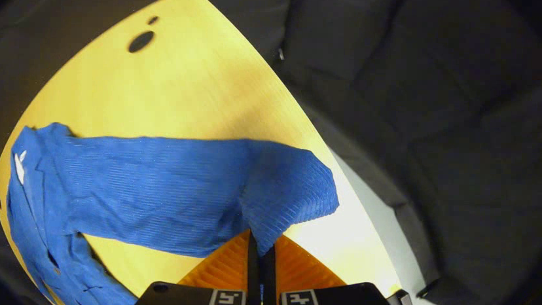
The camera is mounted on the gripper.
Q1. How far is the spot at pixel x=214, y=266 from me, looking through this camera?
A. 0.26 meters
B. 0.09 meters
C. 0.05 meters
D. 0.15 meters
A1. B. 0.09 meters

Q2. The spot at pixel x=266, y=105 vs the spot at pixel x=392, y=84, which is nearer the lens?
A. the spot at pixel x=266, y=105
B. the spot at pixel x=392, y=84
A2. A. the spot at pixel x=266, y=105

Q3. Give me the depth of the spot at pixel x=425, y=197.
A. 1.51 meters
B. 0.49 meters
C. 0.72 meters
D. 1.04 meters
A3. B. 0.49 meters

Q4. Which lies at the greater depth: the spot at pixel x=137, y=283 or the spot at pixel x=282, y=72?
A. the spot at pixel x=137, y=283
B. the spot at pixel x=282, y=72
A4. B. the spot at pixel x=282, y=72

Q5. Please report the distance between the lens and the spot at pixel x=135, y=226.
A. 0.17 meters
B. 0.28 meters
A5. A. 0.17 meters

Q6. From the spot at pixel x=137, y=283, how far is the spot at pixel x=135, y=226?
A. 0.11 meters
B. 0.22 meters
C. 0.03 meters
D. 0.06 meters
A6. A. 0.11 meters

